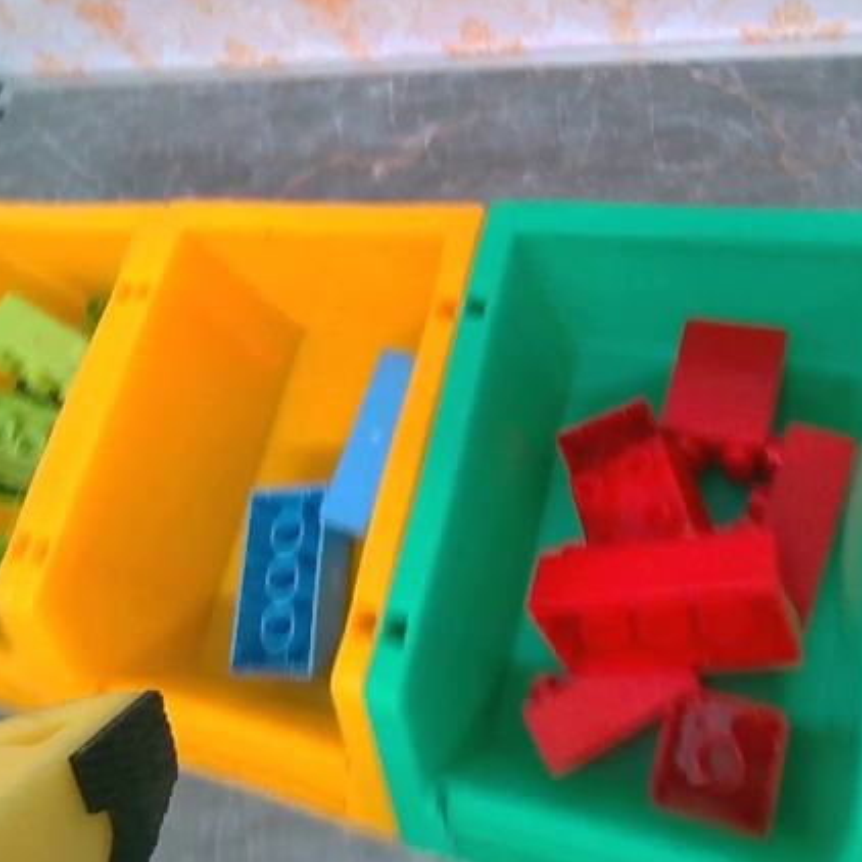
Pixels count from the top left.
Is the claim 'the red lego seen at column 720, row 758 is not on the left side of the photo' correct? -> Yes.
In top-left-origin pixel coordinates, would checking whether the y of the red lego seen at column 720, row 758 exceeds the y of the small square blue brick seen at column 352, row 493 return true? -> Yes.
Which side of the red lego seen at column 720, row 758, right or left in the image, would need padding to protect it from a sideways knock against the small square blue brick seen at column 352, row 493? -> Left.
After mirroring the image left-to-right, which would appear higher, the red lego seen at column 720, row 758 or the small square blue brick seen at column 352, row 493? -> The small square blue brick.
